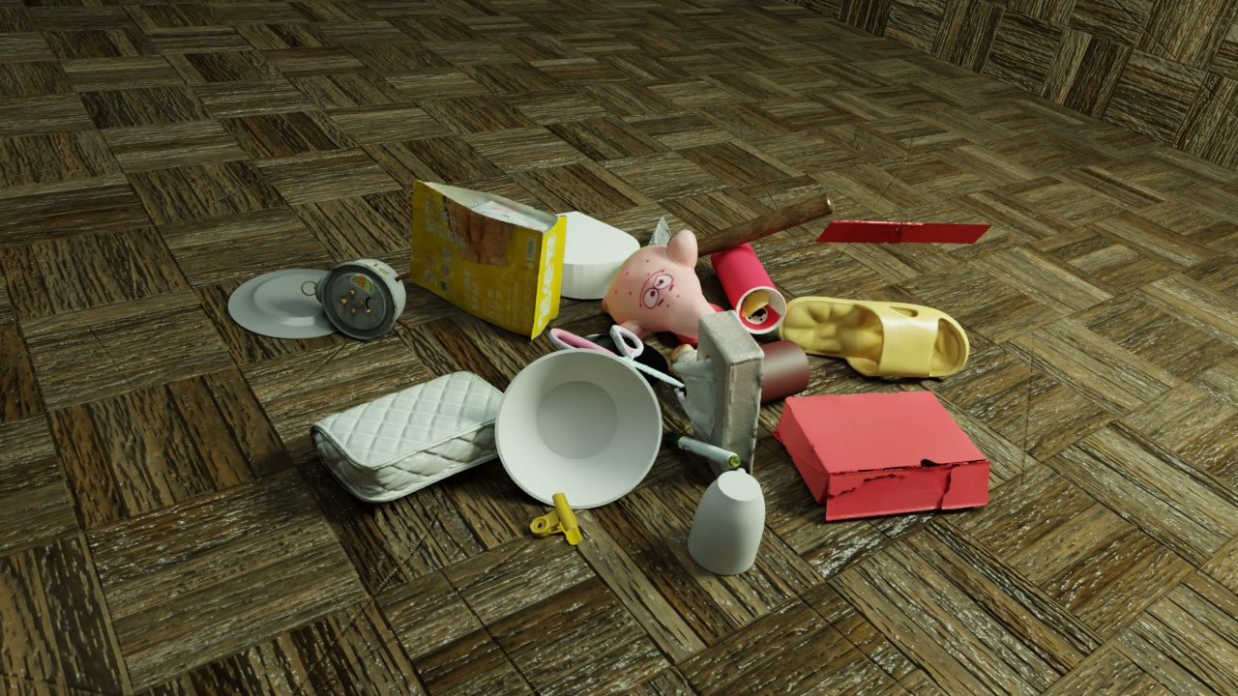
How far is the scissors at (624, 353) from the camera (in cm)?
106.8
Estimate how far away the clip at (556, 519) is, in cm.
90.8
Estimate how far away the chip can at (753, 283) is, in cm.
131.2
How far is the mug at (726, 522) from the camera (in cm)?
91.1
